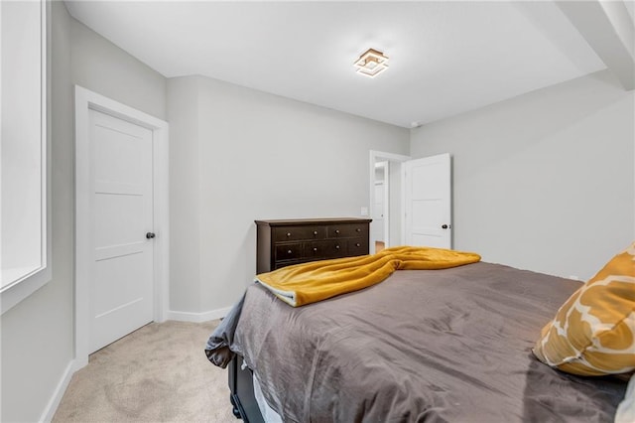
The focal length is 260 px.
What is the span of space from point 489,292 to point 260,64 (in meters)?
2.65

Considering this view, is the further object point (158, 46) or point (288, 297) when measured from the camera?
point (158, 46)

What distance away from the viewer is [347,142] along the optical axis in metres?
3.93

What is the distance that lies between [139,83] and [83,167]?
1012 millimetres

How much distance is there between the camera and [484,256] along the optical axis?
3.68 m

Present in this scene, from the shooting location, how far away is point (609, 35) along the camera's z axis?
180cm

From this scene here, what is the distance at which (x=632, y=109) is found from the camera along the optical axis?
99.7 inches

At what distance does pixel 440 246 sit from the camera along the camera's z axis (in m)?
4.02

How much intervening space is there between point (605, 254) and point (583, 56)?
194 cm

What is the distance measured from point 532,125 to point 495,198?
95cm

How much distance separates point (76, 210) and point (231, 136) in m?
1.54

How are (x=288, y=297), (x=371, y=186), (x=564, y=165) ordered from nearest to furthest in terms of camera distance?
1. (x=288, y=297)
2. (x=564, y=165)
3. (x=371, y=186)

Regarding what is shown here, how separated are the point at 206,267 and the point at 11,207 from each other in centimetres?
161

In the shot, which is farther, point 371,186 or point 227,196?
point 371,186

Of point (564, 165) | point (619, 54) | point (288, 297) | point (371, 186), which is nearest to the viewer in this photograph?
point (288, 297)

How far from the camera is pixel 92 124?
7.09 ft

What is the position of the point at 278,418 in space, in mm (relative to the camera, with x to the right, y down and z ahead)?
(-168, 885, 1127)

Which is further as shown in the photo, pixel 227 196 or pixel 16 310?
pixel 227 196

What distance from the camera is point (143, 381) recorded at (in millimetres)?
1794

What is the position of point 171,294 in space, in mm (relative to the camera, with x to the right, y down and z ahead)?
(-1548, 876, 2785)

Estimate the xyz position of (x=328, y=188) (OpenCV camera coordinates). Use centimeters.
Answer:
(16, -33, 374)

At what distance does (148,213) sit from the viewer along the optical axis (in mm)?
2686

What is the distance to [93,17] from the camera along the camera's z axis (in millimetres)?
1940
